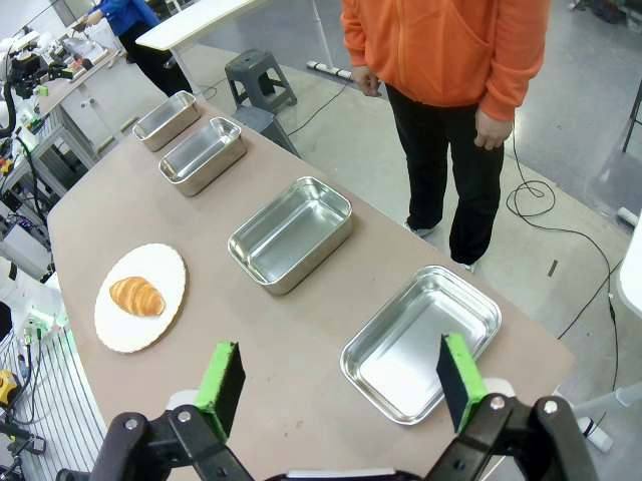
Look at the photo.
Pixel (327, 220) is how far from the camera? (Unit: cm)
60 cm
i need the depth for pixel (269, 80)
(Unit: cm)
225 cm
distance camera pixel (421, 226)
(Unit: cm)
151 cm
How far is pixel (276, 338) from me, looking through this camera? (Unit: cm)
51 cm
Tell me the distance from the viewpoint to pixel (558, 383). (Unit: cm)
37 cm
